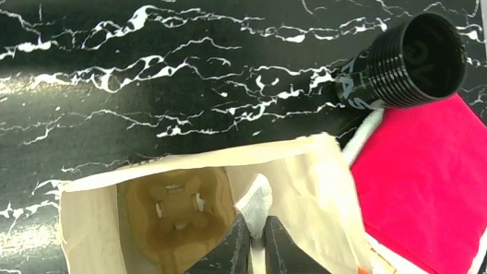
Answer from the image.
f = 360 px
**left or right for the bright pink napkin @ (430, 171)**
Right

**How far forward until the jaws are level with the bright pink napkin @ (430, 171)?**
21.5 cm

